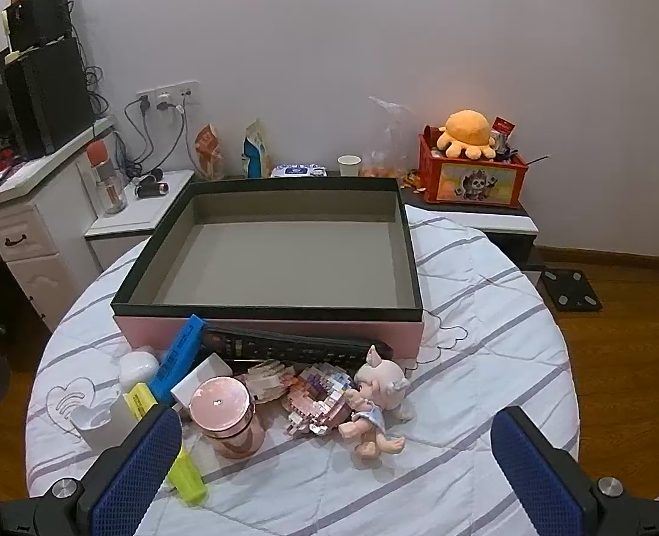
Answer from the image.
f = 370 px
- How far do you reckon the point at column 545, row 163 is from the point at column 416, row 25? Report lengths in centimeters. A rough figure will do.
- approx. 71 centimeters
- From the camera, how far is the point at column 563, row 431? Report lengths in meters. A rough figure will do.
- approx. 0.24 meters
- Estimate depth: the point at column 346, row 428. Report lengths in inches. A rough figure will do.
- approx. 9 inches
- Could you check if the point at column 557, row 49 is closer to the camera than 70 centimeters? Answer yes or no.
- no
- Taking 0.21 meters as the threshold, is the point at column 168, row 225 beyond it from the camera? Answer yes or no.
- yes
